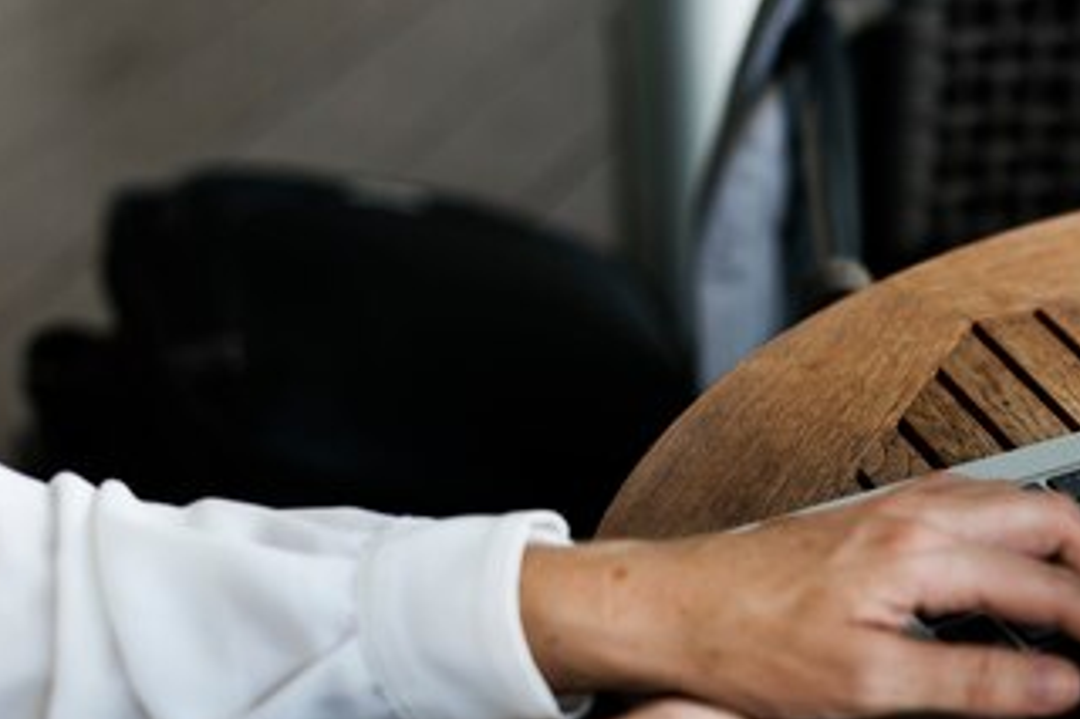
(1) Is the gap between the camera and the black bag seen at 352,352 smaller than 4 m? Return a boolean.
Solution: true
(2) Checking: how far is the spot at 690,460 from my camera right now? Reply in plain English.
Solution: The spot at 690,460 lies at roughly 1.33 m from the camera.
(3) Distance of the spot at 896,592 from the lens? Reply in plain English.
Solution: The estimated depth of the spot at 896,592 from the camera is 1.15 m.
